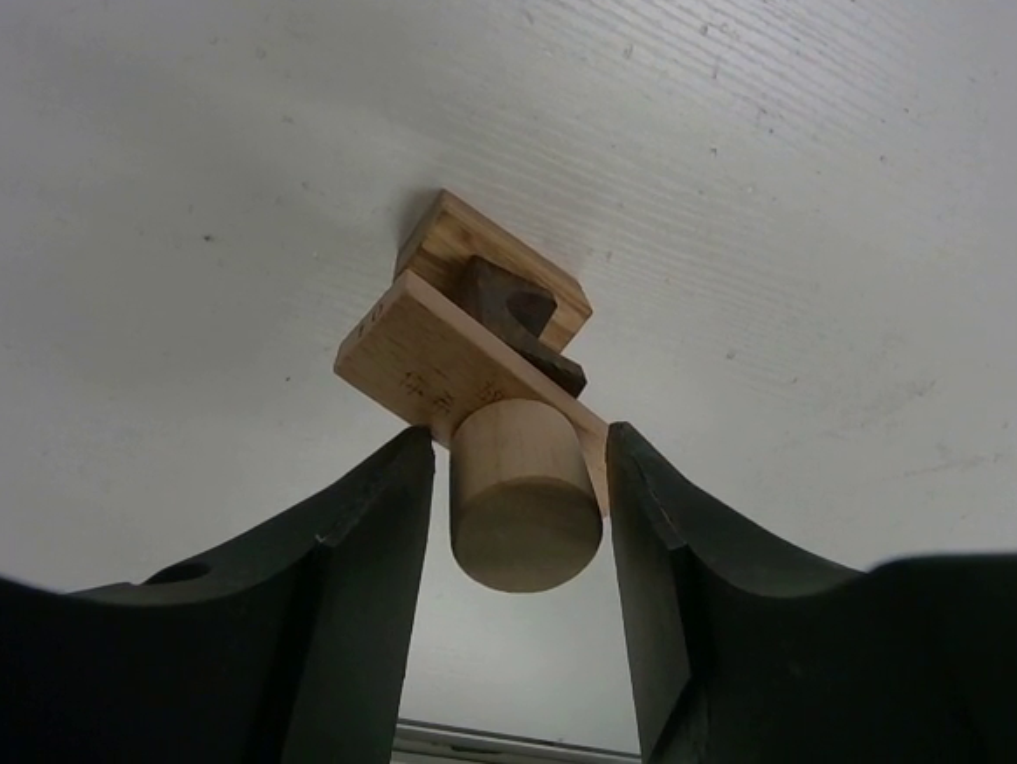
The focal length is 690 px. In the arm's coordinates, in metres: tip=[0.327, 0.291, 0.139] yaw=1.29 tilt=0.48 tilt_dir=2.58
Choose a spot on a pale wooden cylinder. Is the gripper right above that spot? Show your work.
Pale wooden cylinder: pixel (526, 520)
Spot straight below the gripper: (519, 438)
Error right in the picture ≈ -0.002 m
Error up in the picture ≈ -0.004 m
Picture right, in the arm's axes = (cos(yaw), sin(yaw)) = (cos(1.29), sin(1.29)) = (0.277, 0.961)
Picture up, in the arm's axes = (-sin(yaw), cos(yaw)) = (-0.961, 0.277)
Move = error right · picture right + error up · picture up = -0.002 · (0.277, 0.961) + (-0.004) · (-0.961, 0.277) = (0.003, -0.003) m
Target = tip + move = (0.327, 0.291) + (0.003, -0.003) = (0.330, 0.288) m
Length of the move = √(0.003² + (-0.003)²) = 0.004 m
Lined up (within 0.02 m)? 0.004 < 0.02, so yes
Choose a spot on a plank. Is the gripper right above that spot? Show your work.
Plank: pixel (418, 354)
Spot straight below the gripper: (519, 438)
Error right in the picture ≈ -0.020 m
Error up in the picture ≈ 0.019 m
Picture right, in the arm's axes = (cos(yaw), sin(yaw)) = (cos(1.29), sin(1.29)) = (0.277, 0.961)
Picture up, in the arm's axes = (-sin(yaw), cos(yaw)) = (-0.961, 0.277)
Move = error right · picture right + error up · picture up = -0.020 · (0.277, 0.961) + 0.019 · (-0.961, 0.277) = (-0.024, -0.014) m
Target = tip + move = (0.327, 0.291) + (-0.024, -0.014) = (0.303, 0.277) m
Length of the move = √((-0.024)² + (-0.014)²) = 0.028 m
Lined up (within 0.02 m)? 0.028 ≥ 0.02, so no
